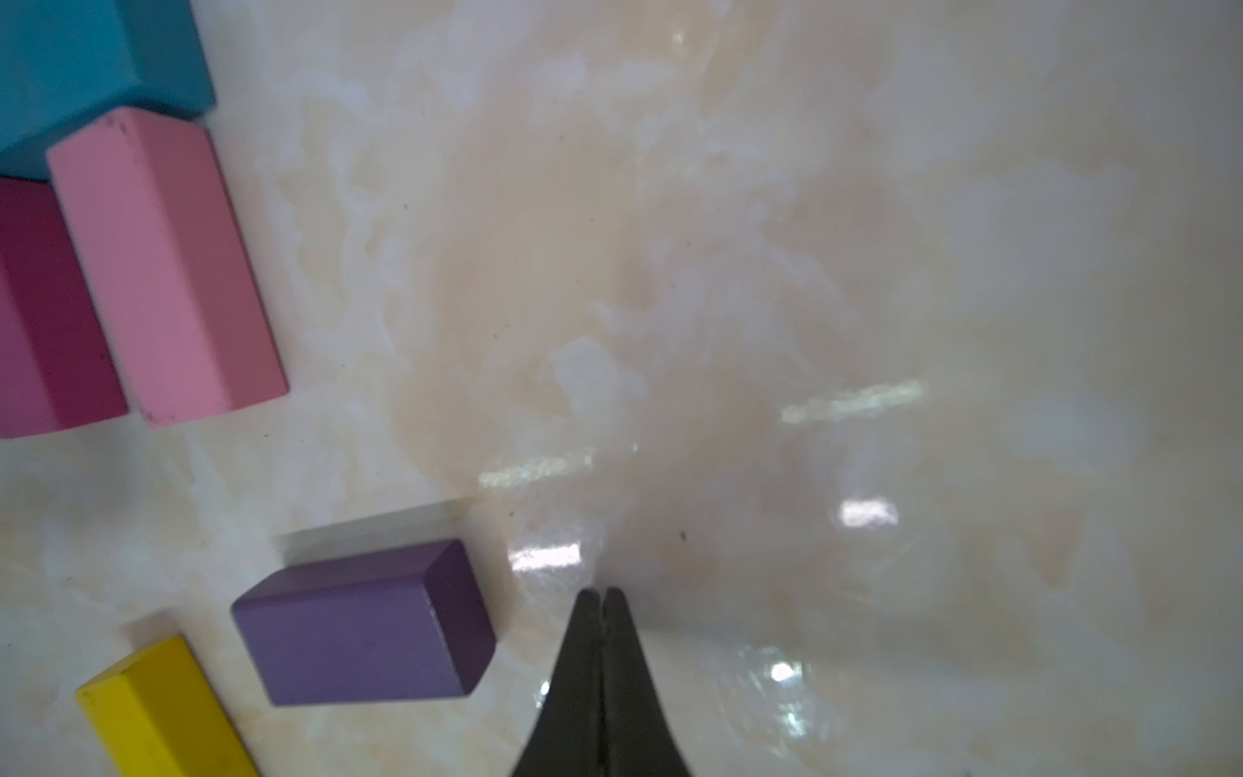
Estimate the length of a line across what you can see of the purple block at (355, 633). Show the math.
Real size ≈ 5.9 cm
Edges: (249, 652), (486, 612)
Size in the image = √((486 - 249)² + (652 - 612)²) = 240 px
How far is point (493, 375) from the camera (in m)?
0.10
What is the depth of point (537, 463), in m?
0.10
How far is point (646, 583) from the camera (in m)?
0.10
